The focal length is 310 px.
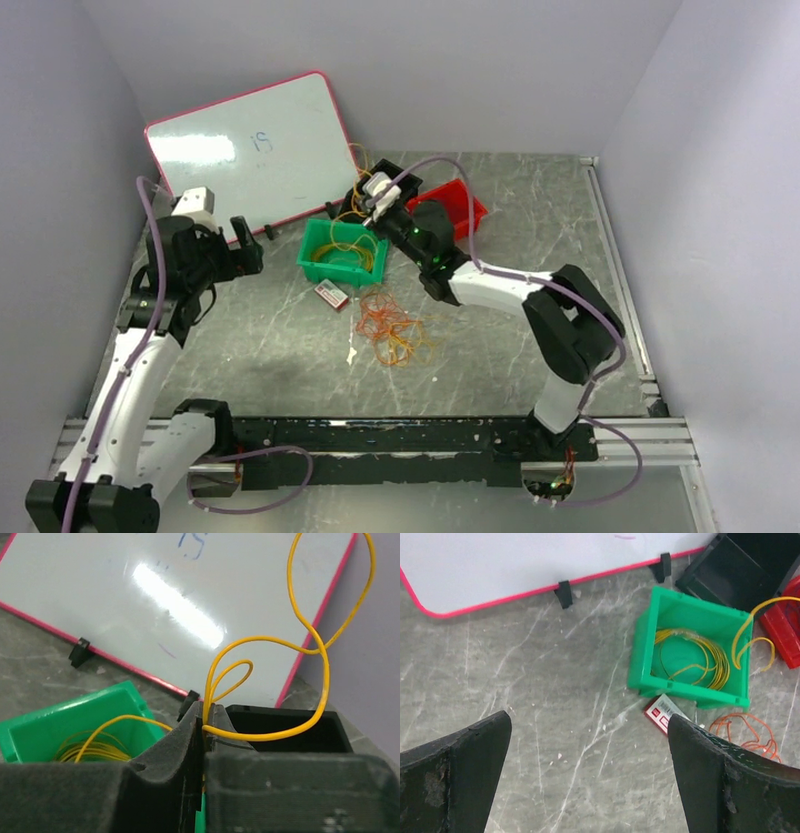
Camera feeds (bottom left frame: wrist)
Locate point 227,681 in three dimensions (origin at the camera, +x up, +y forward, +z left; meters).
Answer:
(0.002, 0.381, -0.034)

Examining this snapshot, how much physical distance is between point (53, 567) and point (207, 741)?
16.32 inches

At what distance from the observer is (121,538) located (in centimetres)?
41.5

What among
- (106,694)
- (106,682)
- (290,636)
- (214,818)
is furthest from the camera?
(106,682)

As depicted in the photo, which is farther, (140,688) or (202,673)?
(140,688)

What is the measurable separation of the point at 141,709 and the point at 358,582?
0.331 m

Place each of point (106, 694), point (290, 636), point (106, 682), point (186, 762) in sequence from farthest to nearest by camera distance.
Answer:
point (106, 682) > point (290, 636) > point (106, 694) > point (186, 762)

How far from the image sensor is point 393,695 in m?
0.429

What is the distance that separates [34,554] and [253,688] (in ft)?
1.119

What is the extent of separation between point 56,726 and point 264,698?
0.224 m

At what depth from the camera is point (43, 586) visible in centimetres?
41.9

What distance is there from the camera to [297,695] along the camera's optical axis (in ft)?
1.615

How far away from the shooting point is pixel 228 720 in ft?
0.385

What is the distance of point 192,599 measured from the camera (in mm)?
397

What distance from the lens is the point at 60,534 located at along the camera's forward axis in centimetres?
42.4

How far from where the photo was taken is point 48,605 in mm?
416

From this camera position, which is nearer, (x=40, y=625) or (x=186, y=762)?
(x=186, y=762)

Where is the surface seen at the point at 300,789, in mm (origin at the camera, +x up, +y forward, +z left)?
(-11, 31, -10)

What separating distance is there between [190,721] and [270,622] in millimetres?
297

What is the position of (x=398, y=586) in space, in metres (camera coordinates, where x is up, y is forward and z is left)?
(0.123, 0.373, -0.252)

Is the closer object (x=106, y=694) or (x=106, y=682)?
(x=106, y=694)

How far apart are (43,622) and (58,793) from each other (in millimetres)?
434

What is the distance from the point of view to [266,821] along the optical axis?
0.030 m
